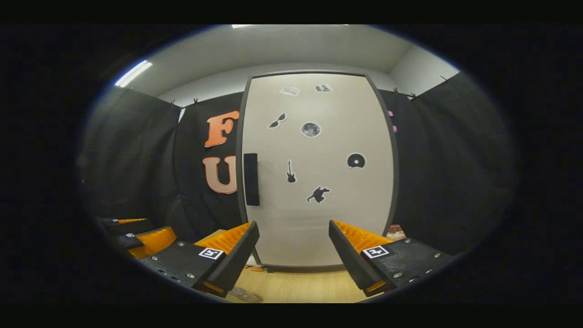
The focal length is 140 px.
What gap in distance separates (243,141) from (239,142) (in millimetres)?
11

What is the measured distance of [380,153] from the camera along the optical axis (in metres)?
0.241

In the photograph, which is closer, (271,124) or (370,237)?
(370,237)

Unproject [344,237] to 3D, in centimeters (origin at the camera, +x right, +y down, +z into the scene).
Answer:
(4.6, 6.2, 10.3)

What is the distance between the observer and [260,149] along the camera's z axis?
10.75 inches

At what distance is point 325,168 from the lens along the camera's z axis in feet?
0.846

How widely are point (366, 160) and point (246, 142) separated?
10.03 inches

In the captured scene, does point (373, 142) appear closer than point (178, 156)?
Yes

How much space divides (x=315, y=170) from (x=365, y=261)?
0.705 feet

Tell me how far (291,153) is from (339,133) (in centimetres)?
10.8

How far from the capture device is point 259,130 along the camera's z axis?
10.77 inches

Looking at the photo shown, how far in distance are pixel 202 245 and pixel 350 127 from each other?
314mm

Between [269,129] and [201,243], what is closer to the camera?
[201,243]

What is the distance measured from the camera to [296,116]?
26.4cm

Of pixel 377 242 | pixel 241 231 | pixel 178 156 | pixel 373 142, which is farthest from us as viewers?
pixel 178 156

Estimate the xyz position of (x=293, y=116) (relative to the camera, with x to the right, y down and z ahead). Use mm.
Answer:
(3, -139, 265)

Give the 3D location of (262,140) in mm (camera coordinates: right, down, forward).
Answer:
(-61, -79, 273)

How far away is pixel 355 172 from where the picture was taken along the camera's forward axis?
0.250 m

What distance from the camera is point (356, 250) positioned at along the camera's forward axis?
0.077 meters

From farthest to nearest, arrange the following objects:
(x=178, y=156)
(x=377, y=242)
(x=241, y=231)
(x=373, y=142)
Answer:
(x=178, y=156), (x=373, y=142), (x=241, y=231), (x=377, y=242)

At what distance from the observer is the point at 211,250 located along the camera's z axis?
6.7cm

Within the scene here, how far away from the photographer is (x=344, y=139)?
0.252 m

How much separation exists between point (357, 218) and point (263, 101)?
36.3cm
